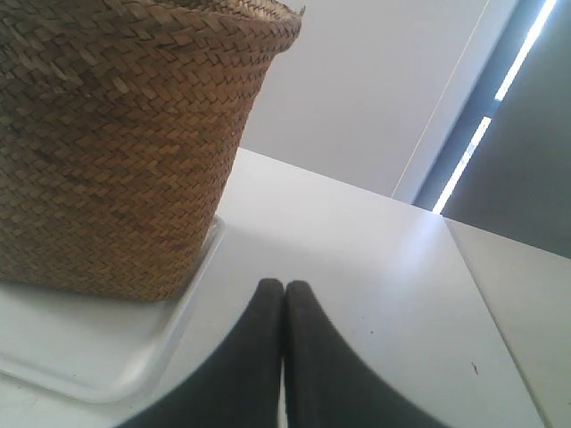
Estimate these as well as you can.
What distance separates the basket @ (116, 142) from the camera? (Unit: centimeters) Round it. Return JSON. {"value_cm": 27}
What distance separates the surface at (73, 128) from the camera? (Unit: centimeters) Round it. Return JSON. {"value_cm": 26}
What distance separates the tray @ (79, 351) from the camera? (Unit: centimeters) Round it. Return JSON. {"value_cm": 32}
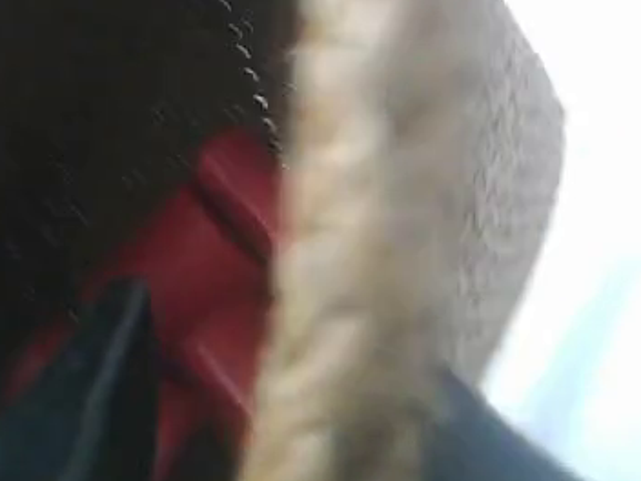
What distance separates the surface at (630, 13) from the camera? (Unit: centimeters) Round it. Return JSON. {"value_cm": 65}
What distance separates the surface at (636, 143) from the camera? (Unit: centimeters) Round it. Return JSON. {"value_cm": 59}
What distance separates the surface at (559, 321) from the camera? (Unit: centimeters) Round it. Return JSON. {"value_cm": 52}
